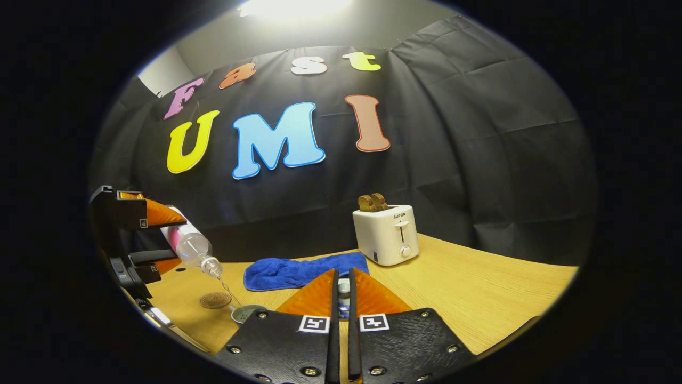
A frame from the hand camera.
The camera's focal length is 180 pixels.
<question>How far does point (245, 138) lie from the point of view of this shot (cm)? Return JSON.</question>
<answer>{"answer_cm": 61.8}</answer>
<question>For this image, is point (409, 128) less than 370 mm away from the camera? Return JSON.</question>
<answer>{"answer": false}</answer>
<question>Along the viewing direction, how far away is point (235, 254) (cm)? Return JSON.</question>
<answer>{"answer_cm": 58.0}</answer>
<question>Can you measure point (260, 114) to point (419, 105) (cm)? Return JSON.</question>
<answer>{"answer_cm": 75.8}</answer>
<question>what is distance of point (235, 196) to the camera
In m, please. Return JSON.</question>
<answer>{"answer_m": 0.594}</answer>
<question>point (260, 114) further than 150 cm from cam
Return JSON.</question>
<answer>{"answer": false}</answer>
